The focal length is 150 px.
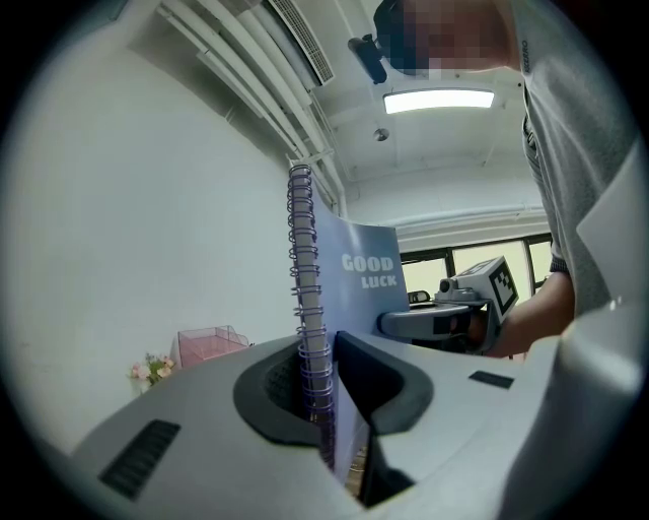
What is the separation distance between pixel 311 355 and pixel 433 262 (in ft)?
9.018

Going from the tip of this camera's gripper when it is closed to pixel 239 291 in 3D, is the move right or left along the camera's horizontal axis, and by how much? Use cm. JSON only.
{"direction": "left", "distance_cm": 61.2}

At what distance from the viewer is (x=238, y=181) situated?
42.18 inches

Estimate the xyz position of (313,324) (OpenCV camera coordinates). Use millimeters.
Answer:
(-6, 37, 81)

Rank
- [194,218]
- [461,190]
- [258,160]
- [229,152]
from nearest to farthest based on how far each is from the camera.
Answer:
[194,218] → [229,152] → [258,160] → [461,190]

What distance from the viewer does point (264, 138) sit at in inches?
53.68

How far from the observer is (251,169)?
3.960 ft

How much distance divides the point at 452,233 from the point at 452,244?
0.178 metres

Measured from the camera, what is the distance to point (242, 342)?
63.9 cm

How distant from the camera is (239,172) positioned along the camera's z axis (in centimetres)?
107.9

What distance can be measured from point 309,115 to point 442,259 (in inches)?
105.33

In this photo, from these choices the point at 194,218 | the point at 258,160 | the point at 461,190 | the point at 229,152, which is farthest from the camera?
the point at 461,190

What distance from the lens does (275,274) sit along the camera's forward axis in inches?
54.39

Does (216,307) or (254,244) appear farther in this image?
(254,244)

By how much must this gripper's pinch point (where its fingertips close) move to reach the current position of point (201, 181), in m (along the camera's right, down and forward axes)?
(-0.803, -0.548, 0.658)

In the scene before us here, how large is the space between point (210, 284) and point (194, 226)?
36.0cm

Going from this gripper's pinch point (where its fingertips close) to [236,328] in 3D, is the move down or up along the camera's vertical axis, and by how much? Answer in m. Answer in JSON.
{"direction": "down", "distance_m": 0.434}

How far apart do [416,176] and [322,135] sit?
1.638m

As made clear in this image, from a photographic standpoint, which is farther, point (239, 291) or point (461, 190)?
point (461, 190)

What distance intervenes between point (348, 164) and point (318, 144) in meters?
1.064

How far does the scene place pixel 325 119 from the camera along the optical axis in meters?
1.422

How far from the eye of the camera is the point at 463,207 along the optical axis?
69.06 inches

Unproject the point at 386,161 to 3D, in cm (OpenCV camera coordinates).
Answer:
(104.1, -160.8, 221.6)

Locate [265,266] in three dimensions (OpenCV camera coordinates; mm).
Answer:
(-515, 75, 1273)

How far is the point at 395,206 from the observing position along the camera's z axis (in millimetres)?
2142

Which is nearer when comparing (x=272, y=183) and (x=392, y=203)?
(x=272, y=183)

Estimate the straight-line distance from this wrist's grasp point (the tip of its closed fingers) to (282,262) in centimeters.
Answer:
146.0
